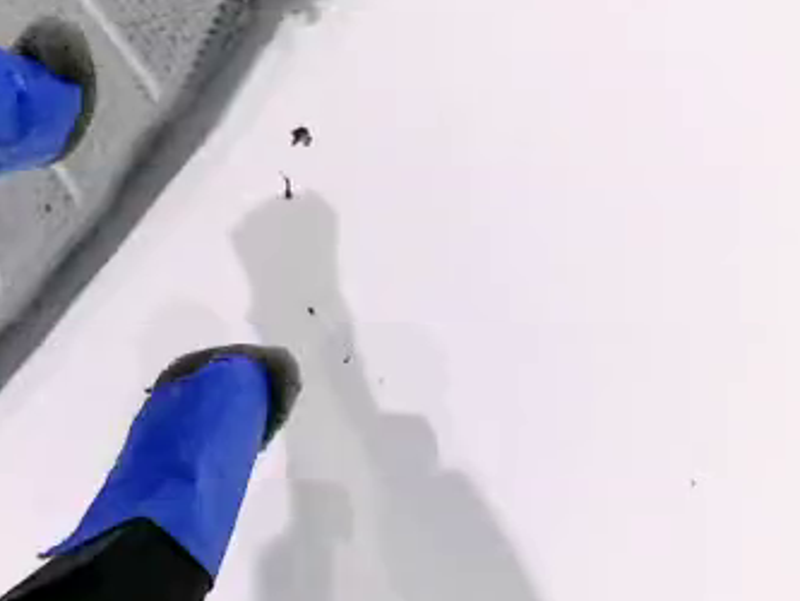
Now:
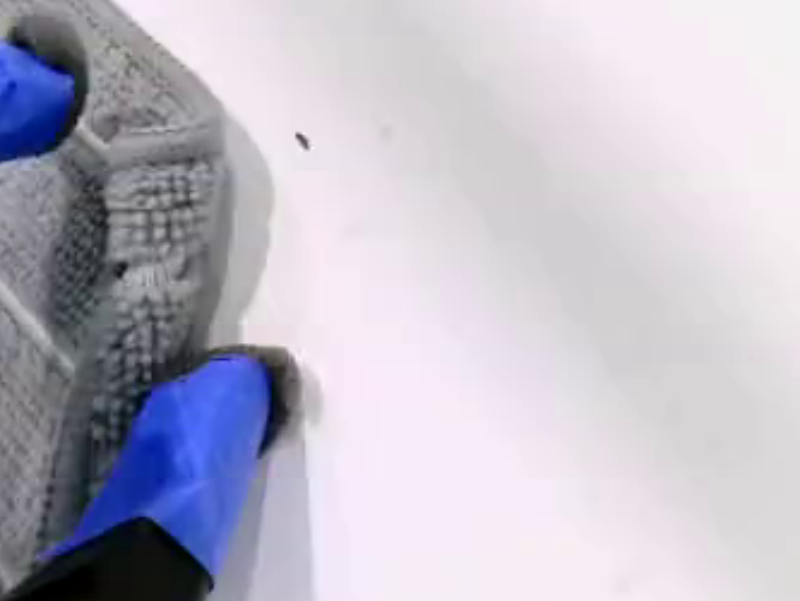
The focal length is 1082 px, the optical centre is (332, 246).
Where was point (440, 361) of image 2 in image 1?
out of view
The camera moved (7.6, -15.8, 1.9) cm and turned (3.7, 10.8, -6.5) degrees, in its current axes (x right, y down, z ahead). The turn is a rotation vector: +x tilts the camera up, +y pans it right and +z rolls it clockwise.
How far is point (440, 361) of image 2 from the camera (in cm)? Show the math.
Same point in image 1: out of view, so can't triangulate
Depth by eye ≈ 13.3 cm
